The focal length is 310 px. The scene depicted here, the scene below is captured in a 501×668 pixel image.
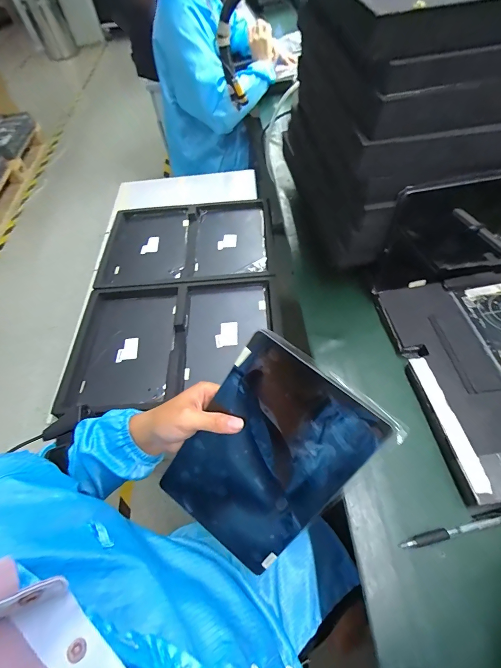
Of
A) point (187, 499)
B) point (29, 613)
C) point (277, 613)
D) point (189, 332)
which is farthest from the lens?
point (189, 332)

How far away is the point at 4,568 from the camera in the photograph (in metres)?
0.171

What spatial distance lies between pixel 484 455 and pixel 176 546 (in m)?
0.392

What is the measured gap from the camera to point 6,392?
1366 millimetres

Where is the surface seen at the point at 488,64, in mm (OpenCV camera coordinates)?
(234, -264, 305)

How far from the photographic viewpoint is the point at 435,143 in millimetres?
352

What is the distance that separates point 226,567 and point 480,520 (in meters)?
0.328

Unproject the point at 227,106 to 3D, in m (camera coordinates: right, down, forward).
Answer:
(-0.066, -0.660, 0.903)

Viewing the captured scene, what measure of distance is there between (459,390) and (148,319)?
55.5 cm

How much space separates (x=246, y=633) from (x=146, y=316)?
0.529 meters

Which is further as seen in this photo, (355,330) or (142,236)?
(142,236)

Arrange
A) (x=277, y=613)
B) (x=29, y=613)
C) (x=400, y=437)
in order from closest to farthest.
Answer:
(x=29, y=613)
(x=400, y=437)
(x=277, y=613)

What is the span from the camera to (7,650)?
17.1 cm

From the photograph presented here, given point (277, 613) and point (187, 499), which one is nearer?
point (187, 499)

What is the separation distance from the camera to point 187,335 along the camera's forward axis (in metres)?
0.640

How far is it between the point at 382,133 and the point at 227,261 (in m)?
0.459

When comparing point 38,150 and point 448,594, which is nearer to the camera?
point 448,594

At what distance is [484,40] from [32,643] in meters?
0.581

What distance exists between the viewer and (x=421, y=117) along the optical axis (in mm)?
335

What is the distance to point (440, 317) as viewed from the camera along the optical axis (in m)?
0.469

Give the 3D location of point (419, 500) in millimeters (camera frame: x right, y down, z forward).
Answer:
(201, 198, 369)

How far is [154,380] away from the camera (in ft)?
1.910

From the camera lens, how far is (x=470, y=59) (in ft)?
0.990
